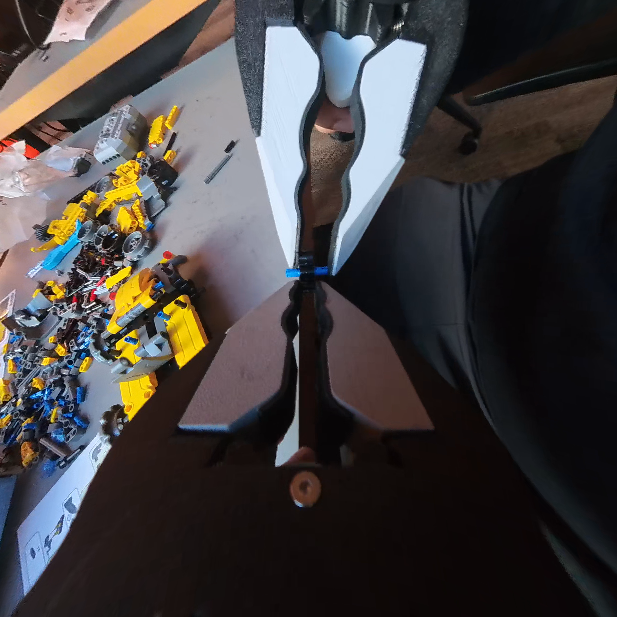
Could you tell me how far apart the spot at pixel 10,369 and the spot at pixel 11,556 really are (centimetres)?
20.0 cm.
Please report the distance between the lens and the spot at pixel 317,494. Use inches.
2.0 in.
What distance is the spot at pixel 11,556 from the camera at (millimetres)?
222 mm.
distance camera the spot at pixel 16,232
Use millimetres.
412 mm.
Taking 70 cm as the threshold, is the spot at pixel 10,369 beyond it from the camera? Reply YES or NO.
NO.
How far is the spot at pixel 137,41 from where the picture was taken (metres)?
0.430 m.
